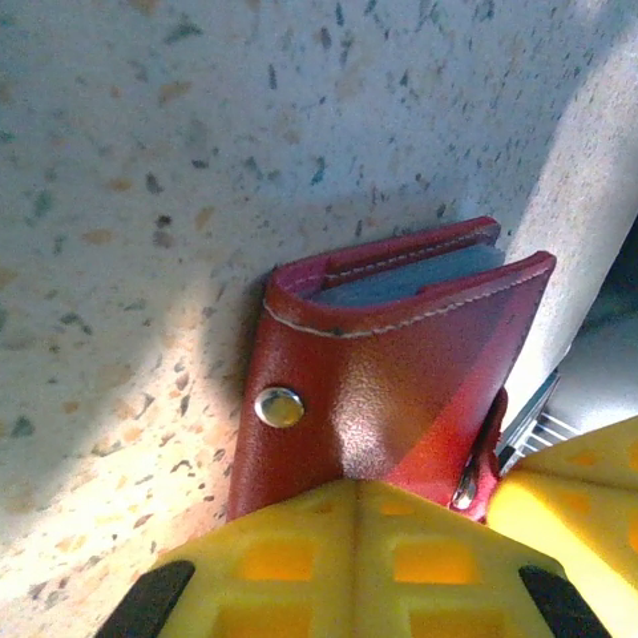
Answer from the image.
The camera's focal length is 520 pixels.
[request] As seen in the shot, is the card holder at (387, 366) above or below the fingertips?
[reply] above
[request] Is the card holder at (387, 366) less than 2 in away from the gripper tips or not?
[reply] yes
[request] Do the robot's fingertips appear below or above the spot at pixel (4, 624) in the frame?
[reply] above
